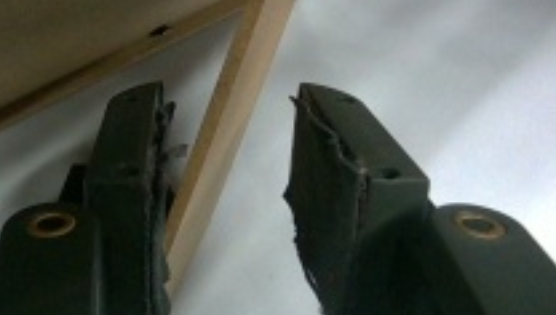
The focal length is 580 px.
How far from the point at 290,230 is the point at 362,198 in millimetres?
76

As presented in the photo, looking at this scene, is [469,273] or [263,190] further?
[263,190]

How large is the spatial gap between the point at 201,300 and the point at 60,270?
76mm

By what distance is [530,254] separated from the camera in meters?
0.068

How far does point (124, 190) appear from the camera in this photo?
0.072m

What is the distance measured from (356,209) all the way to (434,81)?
113mm

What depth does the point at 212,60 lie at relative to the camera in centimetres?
16.1

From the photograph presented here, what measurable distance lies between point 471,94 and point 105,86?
10.5 centimetres

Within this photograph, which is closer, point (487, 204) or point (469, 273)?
point (469, 273)

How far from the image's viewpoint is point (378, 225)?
73mm

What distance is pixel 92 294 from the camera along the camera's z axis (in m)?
0.059

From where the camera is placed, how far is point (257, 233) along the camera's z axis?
0.471 feet

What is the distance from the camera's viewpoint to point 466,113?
175 millimetres

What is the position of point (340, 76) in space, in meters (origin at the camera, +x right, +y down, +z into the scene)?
(0.017, -0.023, 0.168)

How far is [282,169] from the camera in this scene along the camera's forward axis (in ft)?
0.500

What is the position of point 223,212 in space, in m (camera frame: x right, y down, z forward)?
(-0.014, 0.013, 0.143)

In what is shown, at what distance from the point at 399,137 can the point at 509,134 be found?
3.3cm

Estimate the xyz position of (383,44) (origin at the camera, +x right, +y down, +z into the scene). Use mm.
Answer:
(30, -34, 177)

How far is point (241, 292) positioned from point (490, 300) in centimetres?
8.5

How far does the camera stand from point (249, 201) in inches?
5.76

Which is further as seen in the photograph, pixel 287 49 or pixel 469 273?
pixel 287 49
